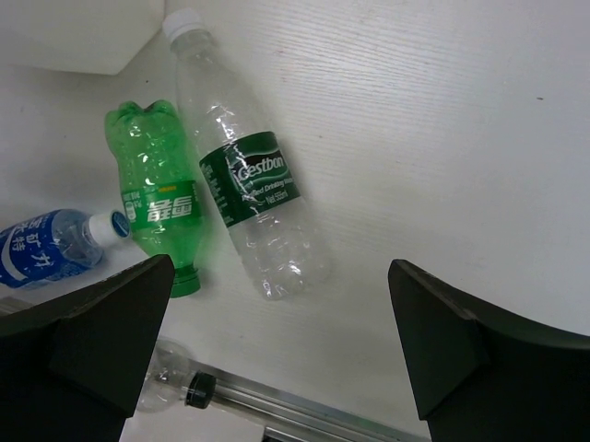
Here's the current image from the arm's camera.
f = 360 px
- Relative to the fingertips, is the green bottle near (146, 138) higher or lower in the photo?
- Higher.
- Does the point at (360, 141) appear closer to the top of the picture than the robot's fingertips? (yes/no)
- Yes.
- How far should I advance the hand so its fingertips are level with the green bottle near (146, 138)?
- Approx. 14.7 cm.
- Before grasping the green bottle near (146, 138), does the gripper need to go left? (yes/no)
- yes
